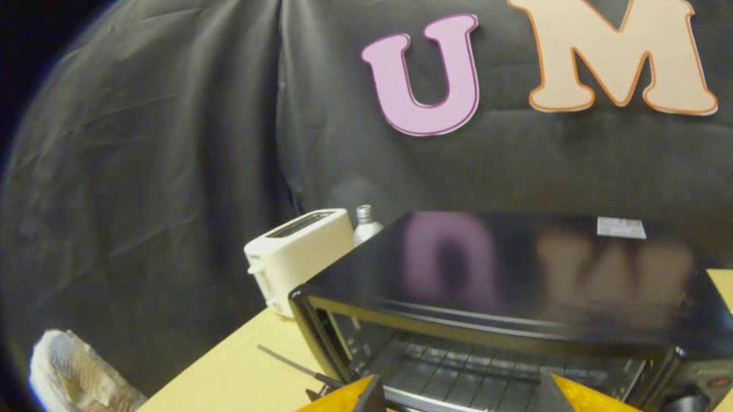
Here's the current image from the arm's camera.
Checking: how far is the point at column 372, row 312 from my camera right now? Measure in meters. Roughly 0.203 meters.
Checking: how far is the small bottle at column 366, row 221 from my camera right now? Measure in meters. Roughly 0.524 meters.
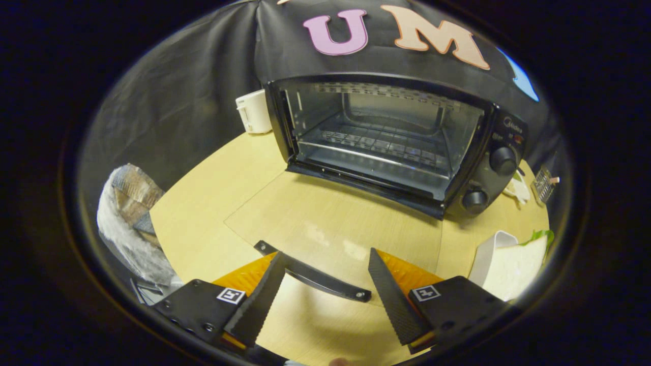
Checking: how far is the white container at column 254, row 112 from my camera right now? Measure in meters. Roughly 0.426 meters.
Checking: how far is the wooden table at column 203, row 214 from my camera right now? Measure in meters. Roughly 0.283 meters.
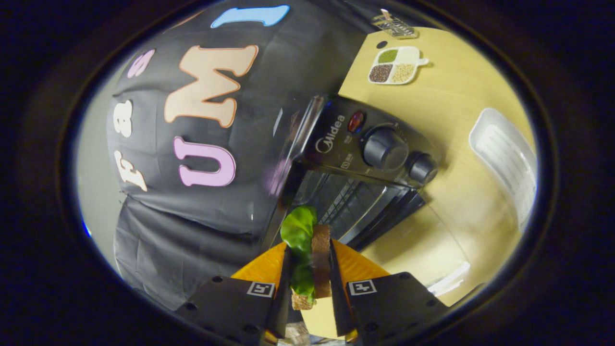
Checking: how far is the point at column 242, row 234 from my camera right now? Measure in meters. Roughly 0.868 meters.
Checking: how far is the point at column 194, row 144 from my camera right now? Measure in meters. Roughly 0.499 meters.
